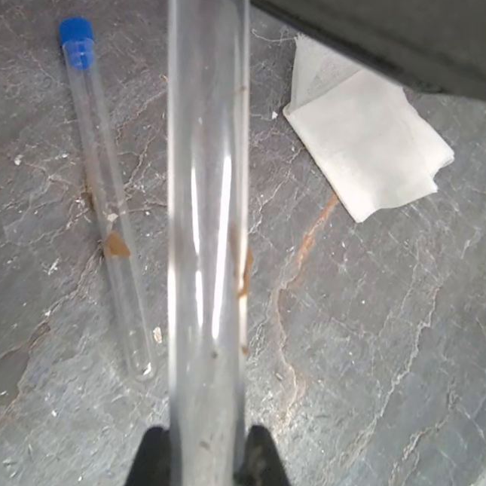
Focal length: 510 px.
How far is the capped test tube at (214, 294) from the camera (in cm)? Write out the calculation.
Real size ~ 1.4 cm
Edges: (168, 294), (246, 294)
Apparent size = 246 - 168 = 78 px
Depth = focal length * real size / apparent size = 510 * 1.4 / 78 = 9.2 cm
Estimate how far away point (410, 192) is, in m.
0.286
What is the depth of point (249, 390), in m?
0.238
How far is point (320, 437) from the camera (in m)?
0.246
